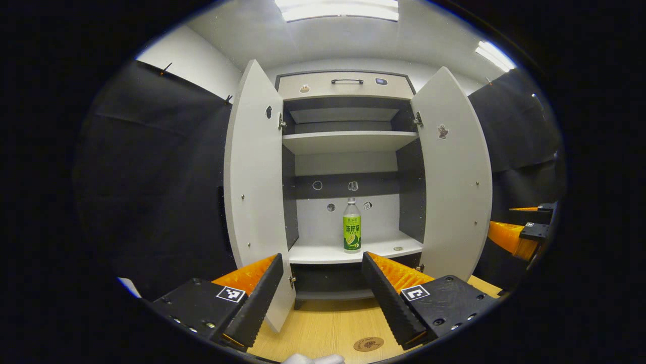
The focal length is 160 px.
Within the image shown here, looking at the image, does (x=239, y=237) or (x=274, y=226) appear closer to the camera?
(x=239, y=237)

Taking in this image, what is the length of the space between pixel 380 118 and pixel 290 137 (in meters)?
0.43

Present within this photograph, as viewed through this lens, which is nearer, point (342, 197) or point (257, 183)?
point (257, 183)

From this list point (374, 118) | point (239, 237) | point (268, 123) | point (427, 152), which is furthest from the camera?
point (374, 118)

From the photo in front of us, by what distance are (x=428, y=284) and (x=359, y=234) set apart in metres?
0.45

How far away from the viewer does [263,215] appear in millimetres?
319

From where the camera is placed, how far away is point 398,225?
68.6cm

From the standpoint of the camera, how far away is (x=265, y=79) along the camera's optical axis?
12.26 inches

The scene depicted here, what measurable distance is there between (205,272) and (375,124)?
129.3cm

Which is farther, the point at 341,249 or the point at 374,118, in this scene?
the point at 374,118

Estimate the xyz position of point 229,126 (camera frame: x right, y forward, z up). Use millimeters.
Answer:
(-152, 219, 107)

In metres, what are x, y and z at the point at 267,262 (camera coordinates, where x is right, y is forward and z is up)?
(-0.053, 0.134, -0.086)

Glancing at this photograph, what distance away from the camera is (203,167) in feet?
2.44

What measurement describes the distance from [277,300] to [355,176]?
60.8cm

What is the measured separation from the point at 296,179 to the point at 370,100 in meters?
0.48

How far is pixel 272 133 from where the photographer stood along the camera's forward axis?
0.39 m

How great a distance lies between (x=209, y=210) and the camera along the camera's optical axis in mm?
769

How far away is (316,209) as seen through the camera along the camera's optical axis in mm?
702

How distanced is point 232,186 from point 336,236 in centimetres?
58.5

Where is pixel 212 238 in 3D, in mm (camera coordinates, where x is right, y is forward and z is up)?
(-649, 742, -367)

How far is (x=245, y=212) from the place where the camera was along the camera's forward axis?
24.9 cm

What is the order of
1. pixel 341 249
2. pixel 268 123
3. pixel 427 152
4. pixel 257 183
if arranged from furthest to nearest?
pixel 341 249 → pixel 427 152 → pixel 268 123 → pixel 257 183

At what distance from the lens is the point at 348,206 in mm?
515
